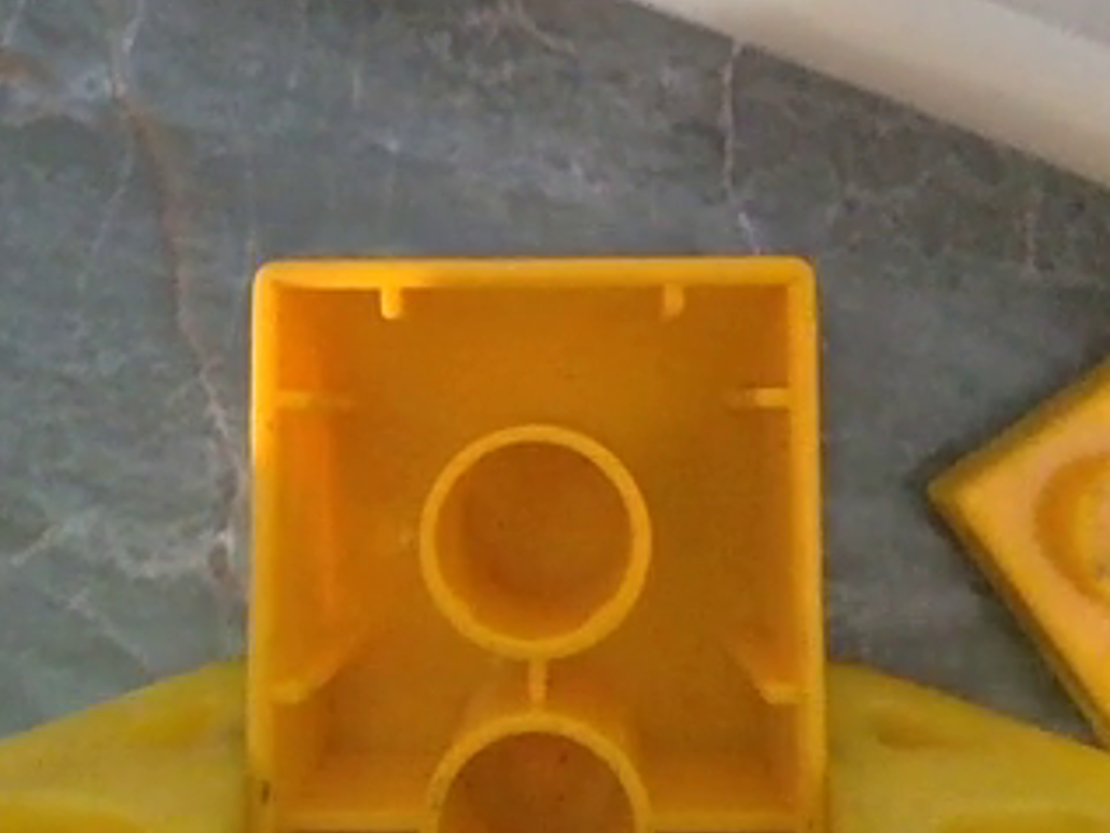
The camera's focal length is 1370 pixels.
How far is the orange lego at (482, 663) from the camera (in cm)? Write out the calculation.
Actual span ≈ 3.1 cm
Opposite edges: (250, 663), (821, 663)
Span in the image = 821 - 250 = 571 px
Depth = focal length * actual span / span in the image = 1370 * 3.1 / 571 = 7.4 cm
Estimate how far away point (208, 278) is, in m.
0.103
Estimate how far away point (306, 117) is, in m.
0.104
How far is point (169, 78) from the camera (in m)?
0.105
